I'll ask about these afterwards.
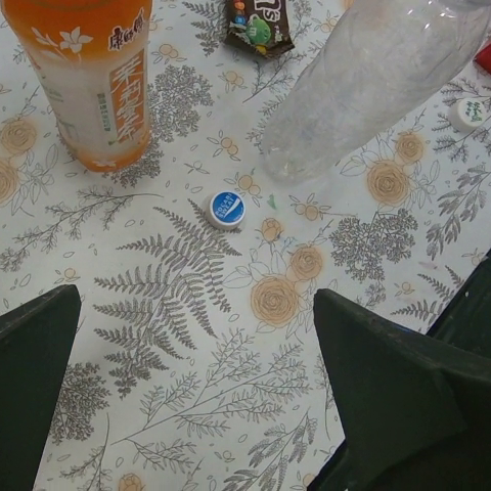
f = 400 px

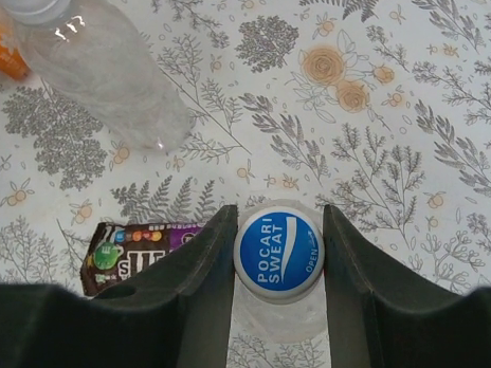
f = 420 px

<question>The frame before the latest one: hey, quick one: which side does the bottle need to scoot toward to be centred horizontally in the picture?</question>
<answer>Left</answer>
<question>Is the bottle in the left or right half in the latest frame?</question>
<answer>Left</answer>
